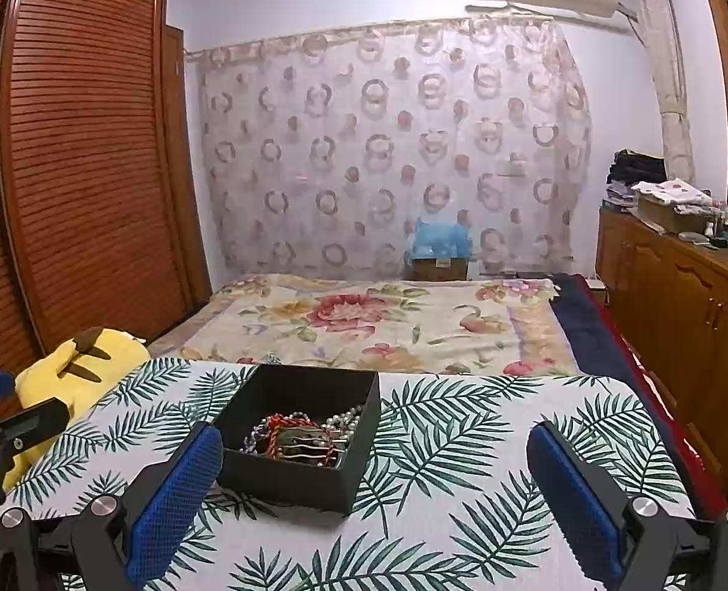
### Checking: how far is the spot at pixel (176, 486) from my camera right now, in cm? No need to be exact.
8 cm

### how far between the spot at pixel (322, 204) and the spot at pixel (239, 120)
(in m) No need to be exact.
0.76 m

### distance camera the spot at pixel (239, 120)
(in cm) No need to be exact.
205 cm

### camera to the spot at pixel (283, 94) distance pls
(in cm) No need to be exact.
197 cm

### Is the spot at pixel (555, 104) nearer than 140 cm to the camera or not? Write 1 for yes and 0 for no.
0

